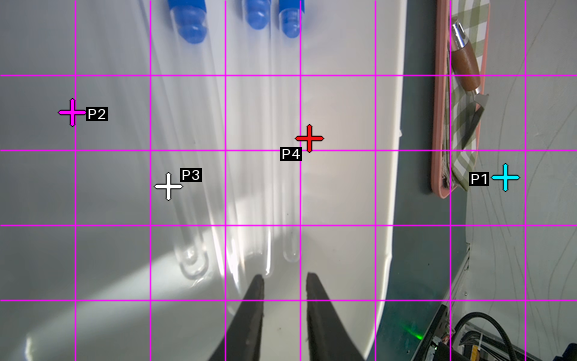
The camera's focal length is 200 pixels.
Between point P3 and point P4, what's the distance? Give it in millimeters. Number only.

86

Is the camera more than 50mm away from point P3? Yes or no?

Yes.

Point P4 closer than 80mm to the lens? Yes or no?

No.

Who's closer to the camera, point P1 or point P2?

point P2

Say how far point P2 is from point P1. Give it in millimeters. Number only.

686

